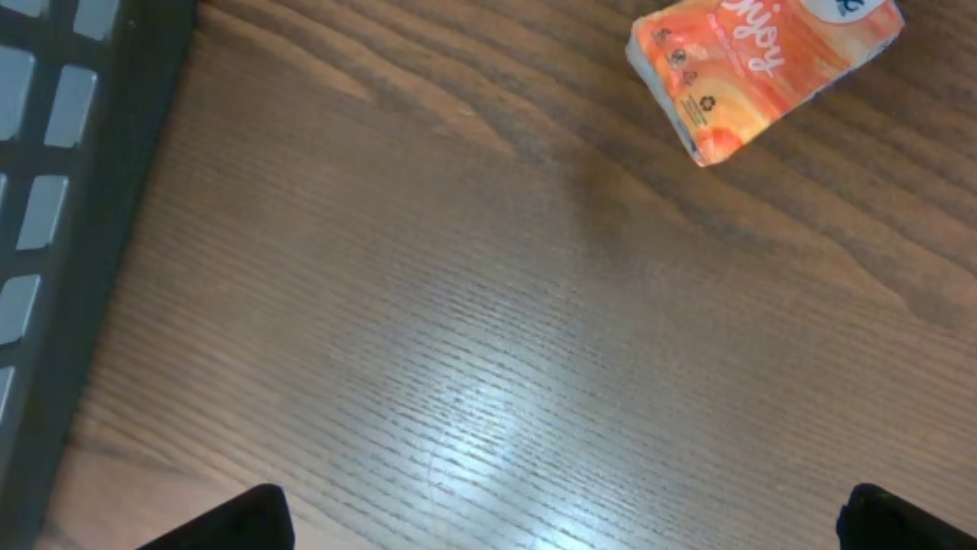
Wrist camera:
What is the projected distance from the fingertips to the orange Kleenex tissue pack along the approach direction? Report lengths in cm. A rough figure will do. Format: JSON
=> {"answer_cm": 12}
vertical offset, wrist-cam image, gripper line to the orange Kleenex tissue pack
Report lengths in cm. A rough figure will do. Format: JSON Use signs: + is up.
=> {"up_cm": 7}
Give me the side offset to the orange Kleenex tissue pack, measured from the fingertips. Report lengths in cm. A rough figure will do. Format: JSON Positive means right.
=> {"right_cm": 5}
